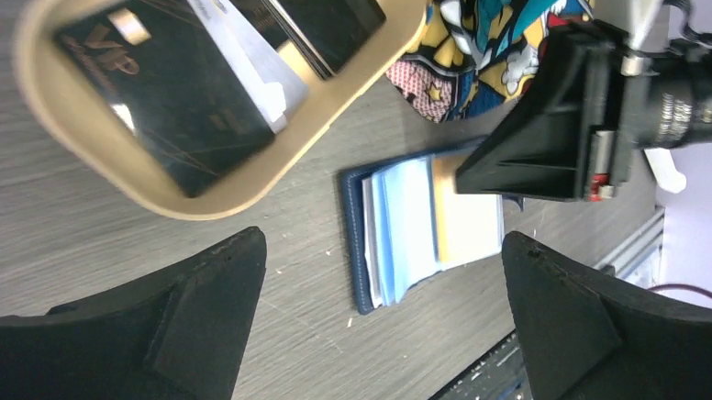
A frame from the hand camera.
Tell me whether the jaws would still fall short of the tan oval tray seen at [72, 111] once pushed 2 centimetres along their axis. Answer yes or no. Yes
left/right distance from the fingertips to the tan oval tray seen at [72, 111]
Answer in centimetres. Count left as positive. +12.0
